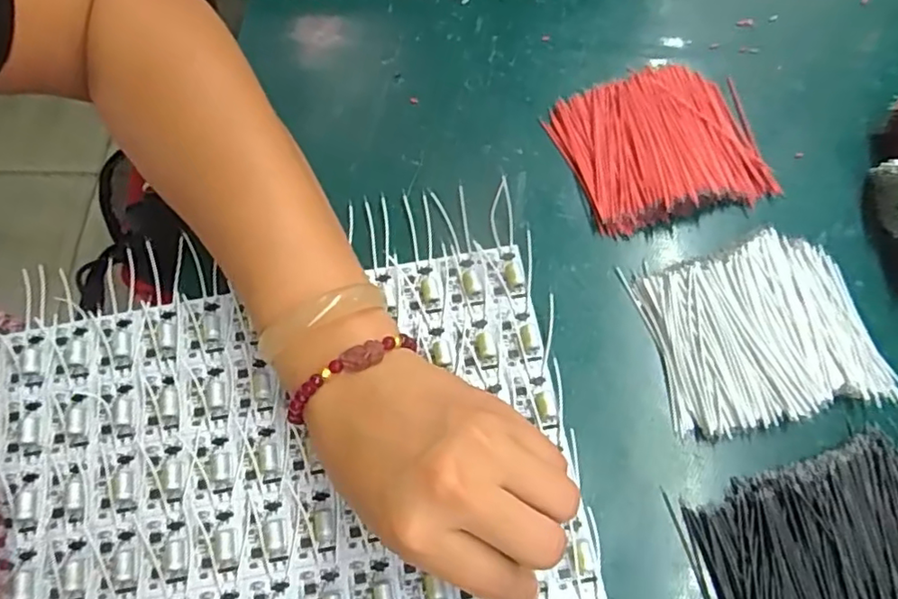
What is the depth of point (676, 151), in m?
0.33
